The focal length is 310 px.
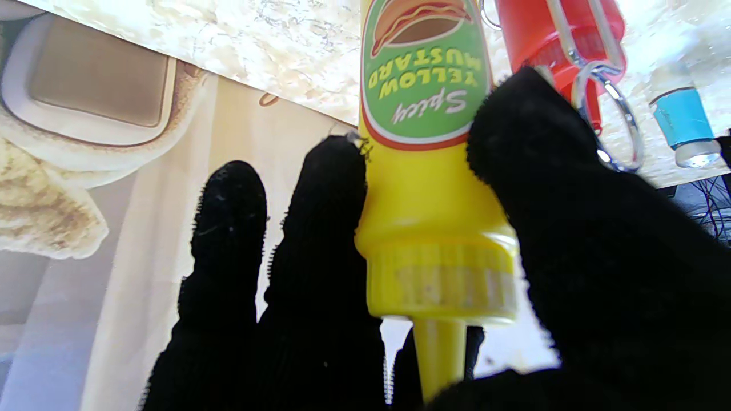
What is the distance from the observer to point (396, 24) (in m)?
0.10

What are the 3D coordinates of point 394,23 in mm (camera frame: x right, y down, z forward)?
(15, -61, 105)

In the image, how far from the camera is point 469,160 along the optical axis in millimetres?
79

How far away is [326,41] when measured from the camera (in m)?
0.29

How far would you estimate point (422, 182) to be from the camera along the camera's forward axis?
0.271 feet

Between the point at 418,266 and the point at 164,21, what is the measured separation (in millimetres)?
306

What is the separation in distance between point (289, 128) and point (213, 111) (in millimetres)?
86

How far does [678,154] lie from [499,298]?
0.47 meters

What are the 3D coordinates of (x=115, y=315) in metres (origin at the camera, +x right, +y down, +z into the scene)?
(-0.154, 0.073, 0.202)

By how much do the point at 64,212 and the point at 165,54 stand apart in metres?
0.17

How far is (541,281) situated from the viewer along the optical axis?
0.05 metres

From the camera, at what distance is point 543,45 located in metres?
0.14

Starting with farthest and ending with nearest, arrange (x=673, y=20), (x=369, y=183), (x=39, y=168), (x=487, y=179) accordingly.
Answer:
(x=673, y=20), (x=39, y=168), (x=369, y=183), (x=487, y=179)

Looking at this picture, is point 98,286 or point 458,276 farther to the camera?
point 98,286

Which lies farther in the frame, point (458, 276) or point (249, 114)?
point (249, 114)

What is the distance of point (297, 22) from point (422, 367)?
28.3 cm

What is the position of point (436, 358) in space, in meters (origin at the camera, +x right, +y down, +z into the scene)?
(0.021, 0.038, 0.077)

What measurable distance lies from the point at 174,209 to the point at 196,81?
0.14 m

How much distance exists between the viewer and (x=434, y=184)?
0.267ft

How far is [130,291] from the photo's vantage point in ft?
0.69

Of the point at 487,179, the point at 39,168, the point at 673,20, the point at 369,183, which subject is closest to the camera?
the point at 487,179

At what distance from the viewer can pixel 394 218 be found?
0.270 feet

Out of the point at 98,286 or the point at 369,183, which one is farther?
the point at 98,286
